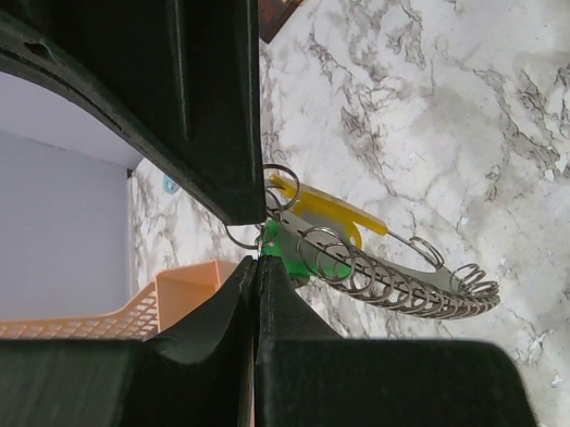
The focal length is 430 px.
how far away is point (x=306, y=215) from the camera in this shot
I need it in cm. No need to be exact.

Looks like 18 centimeters.

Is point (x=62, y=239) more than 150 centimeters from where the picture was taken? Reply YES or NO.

NO.

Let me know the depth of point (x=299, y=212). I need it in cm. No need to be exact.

18 centimeters from the camera.

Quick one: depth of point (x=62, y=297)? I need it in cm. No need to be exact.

Roughly 69 centimeters from the viewpoint.

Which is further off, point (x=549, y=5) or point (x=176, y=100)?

I think point (x=549, y=5).

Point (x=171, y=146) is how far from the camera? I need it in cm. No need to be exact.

The depth is 13 centimeters.

